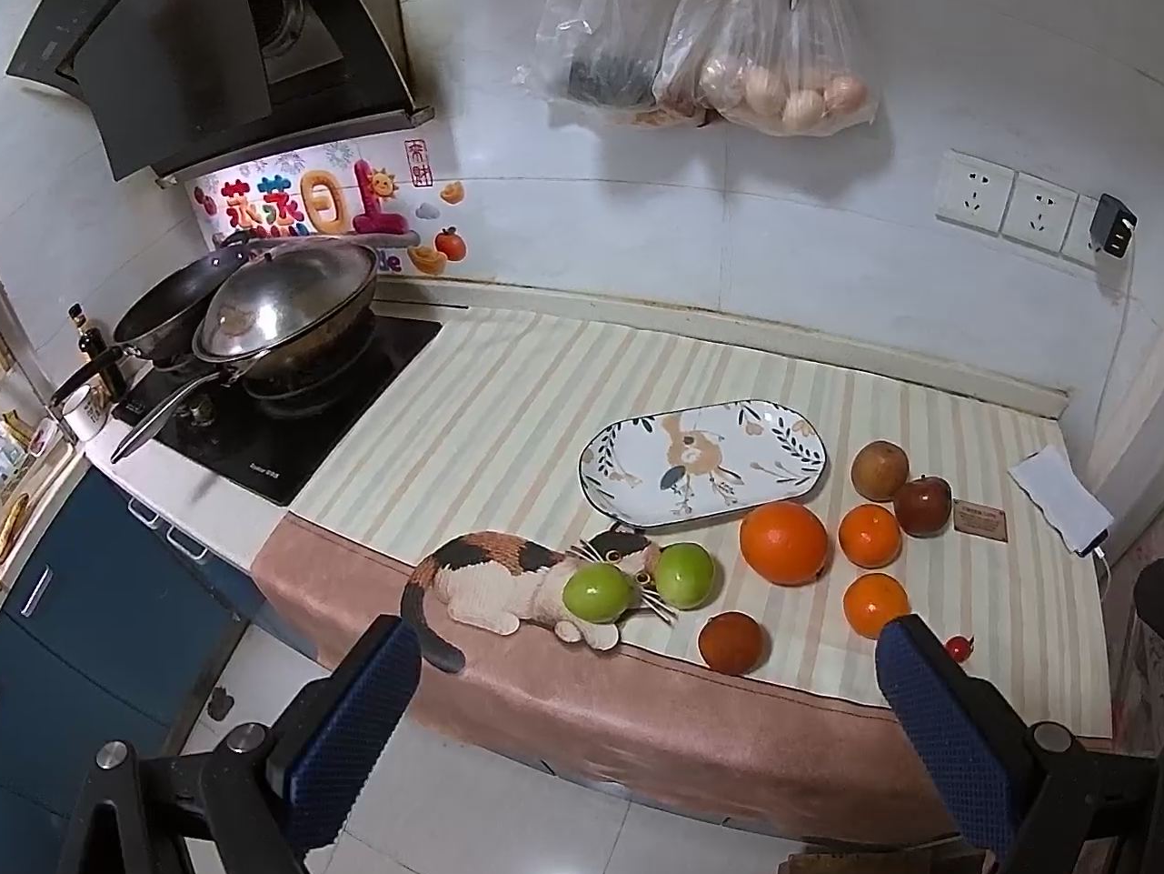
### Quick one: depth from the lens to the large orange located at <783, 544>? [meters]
Roughly 0.500 m.

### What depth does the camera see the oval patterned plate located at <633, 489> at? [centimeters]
That's 61.7 cm.

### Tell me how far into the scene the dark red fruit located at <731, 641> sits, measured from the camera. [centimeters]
Somewhere near 45.7 cm.

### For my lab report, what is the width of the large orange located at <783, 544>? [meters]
About 0.088 m.

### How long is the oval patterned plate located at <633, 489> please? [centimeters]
I'd guess 28.3 cm.

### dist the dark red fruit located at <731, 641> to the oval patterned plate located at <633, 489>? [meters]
I get 0.219 m.

